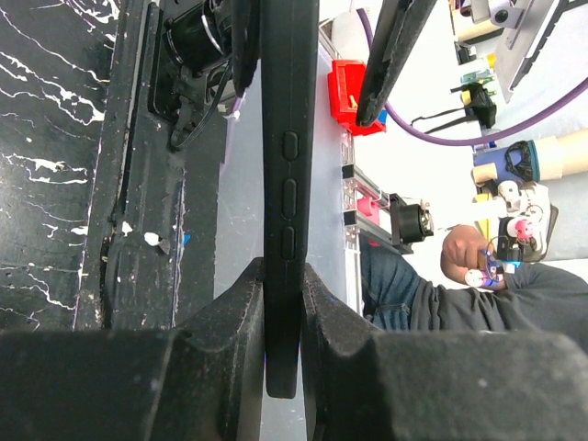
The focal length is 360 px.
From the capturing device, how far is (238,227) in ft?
1.519

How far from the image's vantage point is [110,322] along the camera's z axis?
304mm

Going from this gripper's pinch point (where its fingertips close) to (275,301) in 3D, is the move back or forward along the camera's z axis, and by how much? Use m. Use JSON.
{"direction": "back", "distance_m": 0.039}

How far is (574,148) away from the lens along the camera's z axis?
1854 mm

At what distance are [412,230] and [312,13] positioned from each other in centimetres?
96.5

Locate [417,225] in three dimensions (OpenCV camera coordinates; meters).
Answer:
(0.354, 0.006, 0.976)

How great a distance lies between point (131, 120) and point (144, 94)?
0.035m

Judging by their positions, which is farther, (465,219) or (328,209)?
(465,219)

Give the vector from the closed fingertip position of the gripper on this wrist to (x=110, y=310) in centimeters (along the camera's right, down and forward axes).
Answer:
(-14.9, 5.6, 15.6)

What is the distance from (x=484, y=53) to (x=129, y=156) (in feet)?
8.738

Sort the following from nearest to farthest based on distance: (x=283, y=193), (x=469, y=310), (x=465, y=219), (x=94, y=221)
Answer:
(x=283, y=193)
(x=94, y=221)
(x=469, y=310)
(x=465, y=219)

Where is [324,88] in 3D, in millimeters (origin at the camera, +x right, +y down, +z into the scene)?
(81, -291, 774)

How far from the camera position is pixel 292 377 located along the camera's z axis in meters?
0.121

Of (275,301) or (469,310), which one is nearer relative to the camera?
(275,301)

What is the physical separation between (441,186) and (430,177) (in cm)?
7.9

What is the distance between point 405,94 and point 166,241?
2.327 m

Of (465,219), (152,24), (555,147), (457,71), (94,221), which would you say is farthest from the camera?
(457,71)

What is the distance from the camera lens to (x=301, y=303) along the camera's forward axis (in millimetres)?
108

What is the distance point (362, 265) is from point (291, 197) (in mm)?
986

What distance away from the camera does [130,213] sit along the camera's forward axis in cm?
33.5

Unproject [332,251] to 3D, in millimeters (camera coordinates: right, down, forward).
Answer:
(87, 54, 699)

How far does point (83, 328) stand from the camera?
0.925ft

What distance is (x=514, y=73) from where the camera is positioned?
0.586m

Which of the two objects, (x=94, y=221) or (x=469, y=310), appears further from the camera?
(x=469, y=310)

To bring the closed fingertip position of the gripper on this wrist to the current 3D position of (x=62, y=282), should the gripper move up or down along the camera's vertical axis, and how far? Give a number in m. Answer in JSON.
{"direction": "down", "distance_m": 0.027}

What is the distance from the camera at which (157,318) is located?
34.3cm

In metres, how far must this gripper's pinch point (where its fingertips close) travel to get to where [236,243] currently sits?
0.312
